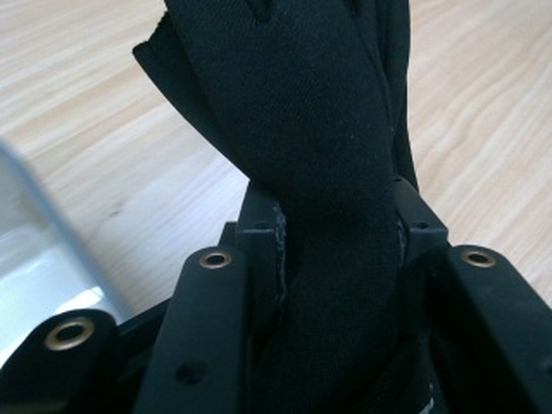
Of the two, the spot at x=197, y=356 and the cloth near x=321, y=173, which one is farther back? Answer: cloth near x=321, y=173
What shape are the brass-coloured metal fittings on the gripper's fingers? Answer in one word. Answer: Round
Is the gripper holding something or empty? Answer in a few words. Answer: Holding something
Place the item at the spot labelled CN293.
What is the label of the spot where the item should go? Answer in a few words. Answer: CN293
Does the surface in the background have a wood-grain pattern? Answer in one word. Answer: Yes
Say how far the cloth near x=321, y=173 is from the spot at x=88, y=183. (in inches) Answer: 9.0
